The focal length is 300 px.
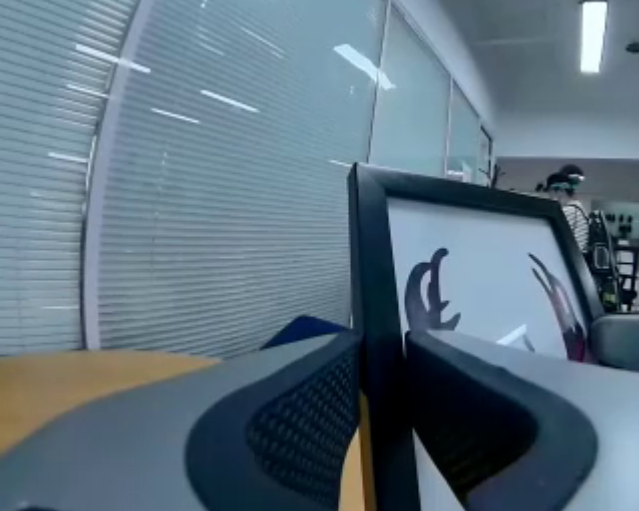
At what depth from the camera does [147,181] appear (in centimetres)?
71.9

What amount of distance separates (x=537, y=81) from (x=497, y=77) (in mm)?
637

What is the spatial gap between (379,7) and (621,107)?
4.014m

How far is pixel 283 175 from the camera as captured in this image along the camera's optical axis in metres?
1.032

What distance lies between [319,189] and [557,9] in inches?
127.57

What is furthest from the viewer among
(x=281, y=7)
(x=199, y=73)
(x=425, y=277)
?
(x=281, y=7)

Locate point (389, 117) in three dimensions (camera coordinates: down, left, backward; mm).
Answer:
(-731, -361, -1457)

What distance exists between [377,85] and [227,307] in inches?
47.42

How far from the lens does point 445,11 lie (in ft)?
5.764

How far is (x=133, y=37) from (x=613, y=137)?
16.053ft

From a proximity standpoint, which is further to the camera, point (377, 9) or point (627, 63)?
point (627, 63)

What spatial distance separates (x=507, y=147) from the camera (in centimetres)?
351.1

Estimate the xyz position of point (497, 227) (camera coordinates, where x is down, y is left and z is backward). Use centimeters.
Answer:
(-1.1, -8.9, -13.6)

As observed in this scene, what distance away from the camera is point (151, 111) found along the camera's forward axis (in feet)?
2.209

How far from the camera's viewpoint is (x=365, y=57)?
120.6cm

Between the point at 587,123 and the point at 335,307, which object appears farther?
the point at 587,123

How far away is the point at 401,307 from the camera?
12.1 centimetres

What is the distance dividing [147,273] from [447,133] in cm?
223.9

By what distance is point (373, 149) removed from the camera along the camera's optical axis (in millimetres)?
1399

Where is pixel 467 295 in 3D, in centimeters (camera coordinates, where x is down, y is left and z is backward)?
(2.0, -6.3, -12.4)

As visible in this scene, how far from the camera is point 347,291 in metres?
1.451

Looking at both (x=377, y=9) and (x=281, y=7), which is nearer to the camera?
(x=281, y=7)

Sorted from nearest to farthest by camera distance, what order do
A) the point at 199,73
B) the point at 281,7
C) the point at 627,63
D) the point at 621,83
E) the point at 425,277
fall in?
the point at 425,277
the point at 199,73
the point at 281,7
the point at 627,63
the point at 621,83
